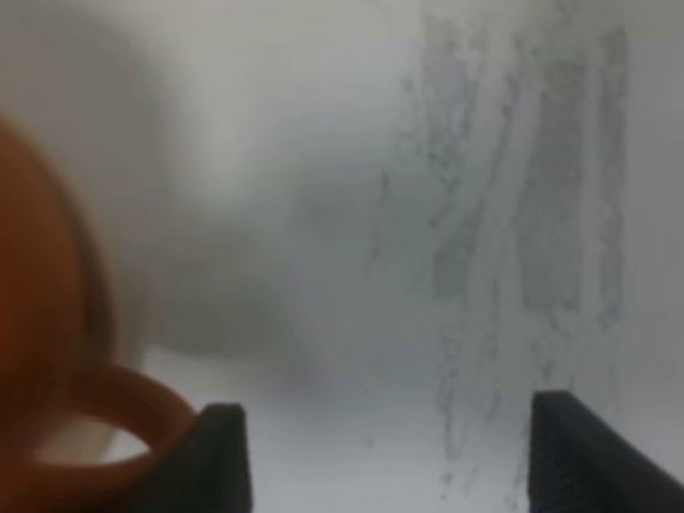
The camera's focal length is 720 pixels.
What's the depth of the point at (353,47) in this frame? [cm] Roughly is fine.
16 cm.
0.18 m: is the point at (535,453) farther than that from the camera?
No.
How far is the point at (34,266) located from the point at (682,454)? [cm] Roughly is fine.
14 cm.
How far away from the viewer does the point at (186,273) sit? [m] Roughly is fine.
0.16 m.
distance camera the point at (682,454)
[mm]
158 mm.
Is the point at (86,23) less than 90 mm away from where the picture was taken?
No.
